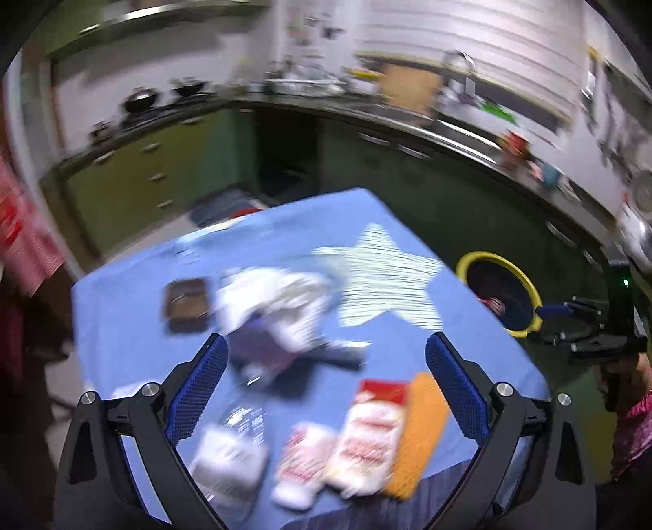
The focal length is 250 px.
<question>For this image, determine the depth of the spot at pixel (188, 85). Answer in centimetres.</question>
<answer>125.4 centimeters</answer>
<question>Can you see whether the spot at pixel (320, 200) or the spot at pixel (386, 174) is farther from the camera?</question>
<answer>The spot at pixel (386, 174)</answer>
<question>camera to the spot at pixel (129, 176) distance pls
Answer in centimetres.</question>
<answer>116.4 centimeters</answer>
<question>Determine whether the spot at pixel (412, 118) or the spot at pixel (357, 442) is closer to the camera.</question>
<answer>The spot at pixel (357, 442)</answer>
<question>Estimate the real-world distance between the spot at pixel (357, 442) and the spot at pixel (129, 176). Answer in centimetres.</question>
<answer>176.3 centimeters</answer>
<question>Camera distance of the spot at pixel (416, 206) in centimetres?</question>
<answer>96.3 centimeters</answer>
